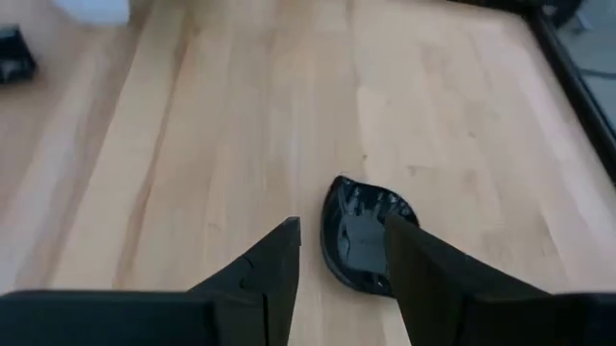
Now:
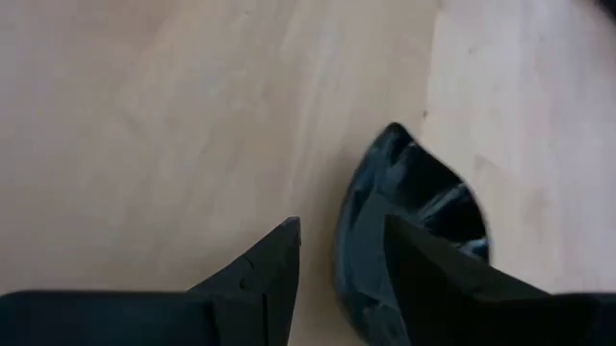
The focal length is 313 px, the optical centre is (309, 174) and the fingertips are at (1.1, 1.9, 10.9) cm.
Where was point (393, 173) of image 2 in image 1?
[350, 207]
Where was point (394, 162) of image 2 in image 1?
[348, 201]
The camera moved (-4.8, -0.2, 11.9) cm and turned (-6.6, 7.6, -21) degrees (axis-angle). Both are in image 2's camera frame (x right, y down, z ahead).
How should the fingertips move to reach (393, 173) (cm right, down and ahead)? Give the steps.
Match in image 1: (350, 207)
Lens distortion: small
Without the rotation = (350, 207) rotated by (6.6, -7.6, 21) degrees = (301, 176)
Shift in x = 301 - 393 = -92 px
Pixels from centre = 301 - 309 = -8 px
Depth = (focal length * move right - pixels from centre * move ahead) / shift = (313 * (-4.8) - (-8) * 11.9) / (-92) = (-1502.4 - (-95.2)) / (-92) = -1407.2 / (-92) = 15.3 cm
Right of the camera = (x - centre x) * depth / focal length = (393 - 309) * 15.3 / 313 = 4.1 cm
Down from the camera = (y - centre y) * depth / focal length = (173 - 174) * 15.3 / 313 = 0.0 cm
Offset = (right, down, depth) - fingertips = (4.1, 0.0, 15.3) - (1.1, 1.9, 10.9) = (3.0, -1.9, 4.4) cm
Between the fingers? no
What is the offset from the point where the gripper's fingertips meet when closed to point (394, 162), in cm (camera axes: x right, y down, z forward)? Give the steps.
Match in image 1: (348, 201)
Lens distortion: small
Without the rotation = (348, 201) rotated by (6.6, -7.6, 21) degrees = (301, 170)
Shift in x = 301 - 394 = -93 px
Pixels from centre = 301 - 309 = -8 px
Depth = (focal length * move right - pixels from centre * move ahead) / shift = (313 * (-4.8) - (-8) * 11.9) / (-93) = (-1502.4 - (-95.2)) / (-93) = -1407.2 / (-93) = 15.1 cm
Right of the camera = (x - centre x) * depth / focal length = (394 - 309) * 15.1 / 313 = 4.1 cm
Down from the camera = (y - centre y) * depth / focal length = (162 - 174) * 15.1 / 313 = -0.6 cm
Offset = (right, down, depth) - fingertips = (4.1, -0.6, 15.1) - (1.1, 1.9, 10.9) = (3.0, -2.5, 4.2) cm
Between the fingers? no
